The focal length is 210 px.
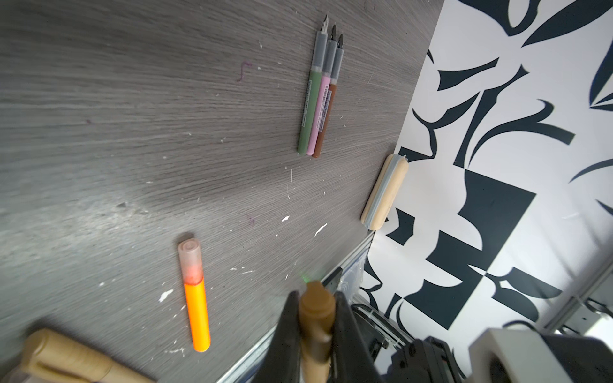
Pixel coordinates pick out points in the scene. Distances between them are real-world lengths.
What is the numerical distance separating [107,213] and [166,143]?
0.050 m

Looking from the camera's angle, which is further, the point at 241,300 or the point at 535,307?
the point at 535,307

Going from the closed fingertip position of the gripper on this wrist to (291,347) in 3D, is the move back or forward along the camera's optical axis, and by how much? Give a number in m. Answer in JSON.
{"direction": "back", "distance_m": 0.031}

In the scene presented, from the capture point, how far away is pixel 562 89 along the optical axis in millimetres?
402

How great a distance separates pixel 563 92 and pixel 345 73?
45.6cm

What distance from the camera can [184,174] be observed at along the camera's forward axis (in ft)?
0.506

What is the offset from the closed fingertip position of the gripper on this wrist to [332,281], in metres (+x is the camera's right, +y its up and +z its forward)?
(0.045, -0.170, 0.419)

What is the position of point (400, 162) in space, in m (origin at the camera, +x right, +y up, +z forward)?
(0.197, 0.044, 0.491)

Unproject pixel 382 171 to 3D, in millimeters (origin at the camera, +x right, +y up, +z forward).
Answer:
(161, 25, 503)

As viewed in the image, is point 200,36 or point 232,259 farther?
point 232,259

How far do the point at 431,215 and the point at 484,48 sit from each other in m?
0.379

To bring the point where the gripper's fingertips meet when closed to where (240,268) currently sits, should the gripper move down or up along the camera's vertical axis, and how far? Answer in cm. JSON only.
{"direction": "down", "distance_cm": 3.9}

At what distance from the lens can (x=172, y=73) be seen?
12.7 centimetres

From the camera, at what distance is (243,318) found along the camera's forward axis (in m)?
0.284

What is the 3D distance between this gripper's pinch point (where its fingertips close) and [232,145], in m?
0.132

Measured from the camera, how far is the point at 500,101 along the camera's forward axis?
0.457 meters

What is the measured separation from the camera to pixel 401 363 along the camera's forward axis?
0.160m

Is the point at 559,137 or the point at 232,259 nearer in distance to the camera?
the point at 232,259

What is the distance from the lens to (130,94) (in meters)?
0.115

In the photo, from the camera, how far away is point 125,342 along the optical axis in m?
0.167

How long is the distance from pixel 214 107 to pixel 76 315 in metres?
0.151

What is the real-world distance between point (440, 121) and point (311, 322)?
58.5cm

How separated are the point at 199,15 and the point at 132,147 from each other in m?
0.082

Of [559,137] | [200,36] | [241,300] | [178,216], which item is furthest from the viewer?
[559,137]

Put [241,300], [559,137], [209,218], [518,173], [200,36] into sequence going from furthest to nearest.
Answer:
[518,173]
[559,137]
[241,300]
[209,218]
[200,36]

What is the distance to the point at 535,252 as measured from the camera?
47.1cm

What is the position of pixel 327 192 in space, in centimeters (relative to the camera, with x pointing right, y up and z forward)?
(2.1, -1.4, 34.0)
